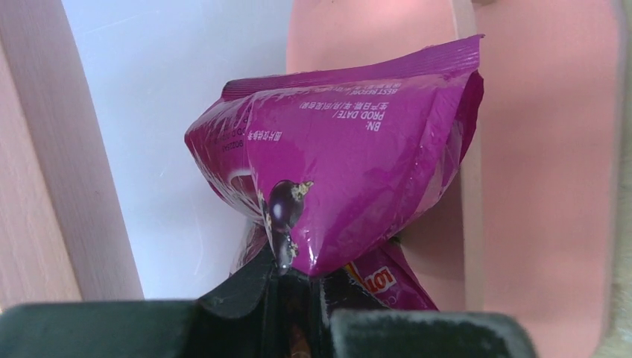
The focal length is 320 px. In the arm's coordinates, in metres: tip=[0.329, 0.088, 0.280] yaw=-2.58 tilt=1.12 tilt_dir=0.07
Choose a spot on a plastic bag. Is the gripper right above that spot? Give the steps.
Plastic bag: pixel (347, 138)
Going straight down, the gripper lands at: (567, 158)
Offset right in the image ≈ 0.040 m (measured parallel to the ground, though from here the point appears left of the landing spot)
Offset up in the image ≈ 0.055 m
Image right, in the arm's axes = (cos(yaw), sin(yaw)) = (cos(-2.58), sin(-2.58)) = (-0.846, -0.533)
Image up, in the arm's axes = (-sin(yaw), cos(yaw)) = (0.533, -0.846)
Move = offset right × image right + offset up × image up = 0.040 × (-0.846, -0.533) + 0.055 × (0.533, -0.846) = (-0.005, -0.068) m
Target = tip + move = (0.329, 0.088) + (-0.005, -0.068) = (0.324, 0.020) m
Distance to move = √((-0.005)² + (-0.068)²) = 0.068 m
Lined up (within 0.02 m)? 0.068 ≥ 0.02, so no
